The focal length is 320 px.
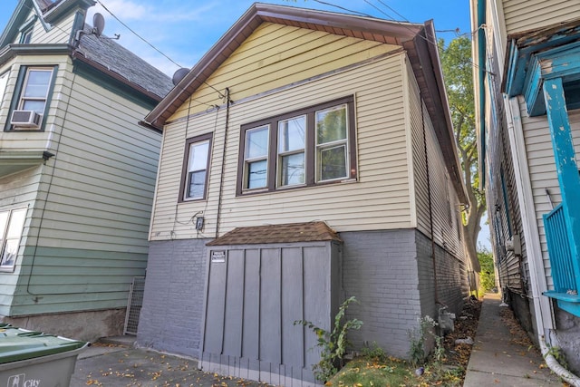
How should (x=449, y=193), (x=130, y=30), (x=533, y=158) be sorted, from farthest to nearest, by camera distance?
(x=449, y=193) → (x=130, y=30) → (x=533, y=158)

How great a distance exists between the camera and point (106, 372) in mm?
5770

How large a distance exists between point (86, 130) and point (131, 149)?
4.53 feet

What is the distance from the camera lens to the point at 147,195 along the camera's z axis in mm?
10117

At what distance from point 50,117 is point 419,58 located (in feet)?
28.7

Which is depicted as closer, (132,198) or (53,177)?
(53,177)

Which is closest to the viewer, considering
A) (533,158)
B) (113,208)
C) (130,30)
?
(533,158)

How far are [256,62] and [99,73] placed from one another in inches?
189

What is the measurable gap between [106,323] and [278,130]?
22.3 feet

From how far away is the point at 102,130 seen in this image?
9180mm

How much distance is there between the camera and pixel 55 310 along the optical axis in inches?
296

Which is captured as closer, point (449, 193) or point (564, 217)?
point (564, 217)

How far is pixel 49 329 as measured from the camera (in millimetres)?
7348

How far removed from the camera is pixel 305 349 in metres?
4.91

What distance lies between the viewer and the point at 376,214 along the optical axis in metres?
5.41

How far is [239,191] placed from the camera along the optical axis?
7145 mm

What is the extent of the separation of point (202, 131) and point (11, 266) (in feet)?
17.5

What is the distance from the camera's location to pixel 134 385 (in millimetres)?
5148

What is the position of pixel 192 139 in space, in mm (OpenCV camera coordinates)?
(-2594, -1448, 8562)

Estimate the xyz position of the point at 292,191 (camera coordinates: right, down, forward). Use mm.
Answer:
(45, -36, 6430)

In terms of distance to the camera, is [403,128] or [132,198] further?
[132,198]

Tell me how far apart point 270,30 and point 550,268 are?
287 inches

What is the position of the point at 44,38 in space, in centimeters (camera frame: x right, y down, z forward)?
(-762, -482, 1000)
